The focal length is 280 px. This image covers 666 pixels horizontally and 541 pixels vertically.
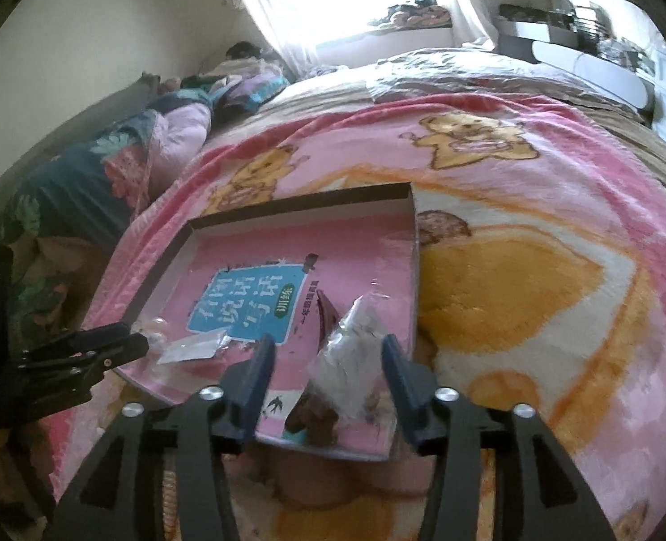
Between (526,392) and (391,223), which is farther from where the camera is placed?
(391,223)

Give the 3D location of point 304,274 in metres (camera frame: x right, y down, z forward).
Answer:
(-0.026, 0.004, 0.250)

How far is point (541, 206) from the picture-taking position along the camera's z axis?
215mm

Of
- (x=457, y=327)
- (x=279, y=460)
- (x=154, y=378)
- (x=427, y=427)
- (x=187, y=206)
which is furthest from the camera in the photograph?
(x=187, y=206)

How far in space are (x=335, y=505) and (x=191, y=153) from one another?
90.2 cm

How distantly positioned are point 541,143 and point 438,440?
42.3 centimetres

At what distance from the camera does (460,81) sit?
20.39 inches

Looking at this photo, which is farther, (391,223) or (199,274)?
(199,274)

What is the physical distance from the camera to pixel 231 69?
1.657 meters

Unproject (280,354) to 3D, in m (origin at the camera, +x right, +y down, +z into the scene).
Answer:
(-0.040, 0.065, 0.202)

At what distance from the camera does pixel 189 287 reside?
30.0 cm

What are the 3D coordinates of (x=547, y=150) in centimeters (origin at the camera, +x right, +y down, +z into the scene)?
(29.9, -16.8, 26.7)

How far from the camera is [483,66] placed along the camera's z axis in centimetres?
68.6

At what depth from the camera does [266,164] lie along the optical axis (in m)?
0.475

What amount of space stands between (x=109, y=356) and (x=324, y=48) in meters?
2.789

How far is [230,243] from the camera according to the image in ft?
1.086

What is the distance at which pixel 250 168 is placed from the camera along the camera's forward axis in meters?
0.492

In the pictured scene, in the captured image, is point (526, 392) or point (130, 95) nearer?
point (526, 392)

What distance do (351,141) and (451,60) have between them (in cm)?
94.9

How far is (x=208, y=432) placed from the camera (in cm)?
5.8

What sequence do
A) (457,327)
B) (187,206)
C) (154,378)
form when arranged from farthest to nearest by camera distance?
(187,206) → (154,378) → (457,327)

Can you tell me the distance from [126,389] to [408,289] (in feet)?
1.030

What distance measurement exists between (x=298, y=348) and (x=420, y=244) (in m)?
0.137
